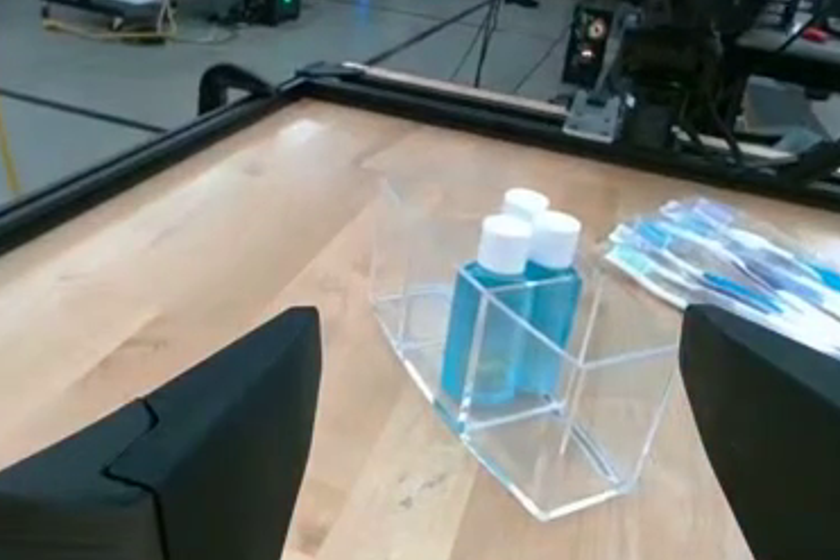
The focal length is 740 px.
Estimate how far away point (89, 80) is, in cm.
292.5
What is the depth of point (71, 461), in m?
0.062
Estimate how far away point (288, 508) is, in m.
0.091
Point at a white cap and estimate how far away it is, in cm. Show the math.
Location: (506, 236)
Edge pixels: (500, 272), (509, 216)
Apparent size = √((509 − 500)² + (272 − 216)²) = 57 px
True size ≈ 2.5 cm
Distance = focal length × true size / apparent size = 740 × 2.5 / 57 = 32.5 cm
